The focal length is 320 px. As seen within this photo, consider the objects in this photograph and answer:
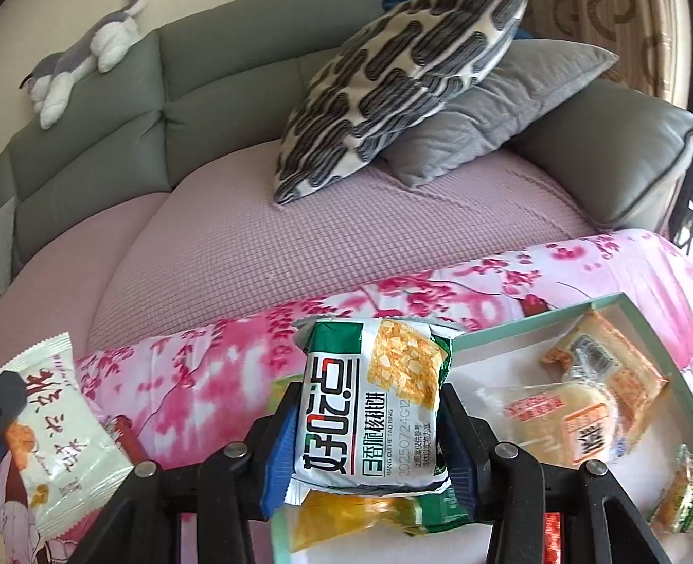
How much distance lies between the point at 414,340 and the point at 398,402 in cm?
2.3

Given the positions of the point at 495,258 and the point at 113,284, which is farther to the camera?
the point at 113,284

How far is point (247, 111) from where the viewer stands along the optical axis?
66.9 centimetres

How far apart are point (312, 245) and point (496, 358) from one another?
21.7 centimetres

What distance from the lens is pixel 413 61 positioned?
27.4cm

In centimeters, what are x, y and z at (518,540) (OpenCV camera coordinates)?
(3.3, 5.0, 3.9)

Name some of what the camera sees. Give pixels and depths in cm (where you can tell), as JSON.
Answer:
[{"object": "patterned cushion", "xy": [402, 72], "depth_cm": 28.8}, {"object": "plush cat", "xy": [84, 57]}, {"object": "green-and-white walnut cookie packet", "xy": [376, 407], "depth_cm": 9.7}, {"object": "mint-green tray", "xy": [638, 468]}, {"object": "grey cushion", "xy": [494, 103], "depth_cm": 33.2}]

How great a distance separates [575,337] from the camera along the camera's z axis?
0.17 metres

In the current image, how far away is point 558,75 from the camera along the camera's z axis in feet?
0.96

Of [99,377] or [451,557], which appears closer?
[451,557]

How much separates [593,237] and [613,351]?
20.2 cm

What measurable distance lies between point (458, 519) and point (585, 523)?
0.10 metres

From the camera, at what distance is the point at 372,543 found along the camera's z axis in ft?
0.43

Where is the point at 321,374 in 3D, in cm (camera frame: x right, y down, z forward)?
(-0.9, 3.1, 10.4)

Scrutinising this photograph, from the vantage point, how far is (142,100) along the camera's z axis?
66.4 cm

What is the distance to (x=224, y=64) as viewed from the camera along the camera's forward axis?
2.150ft

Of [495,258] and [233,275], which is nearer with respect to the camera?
[495,258]

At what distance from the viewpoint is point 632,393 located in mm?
122
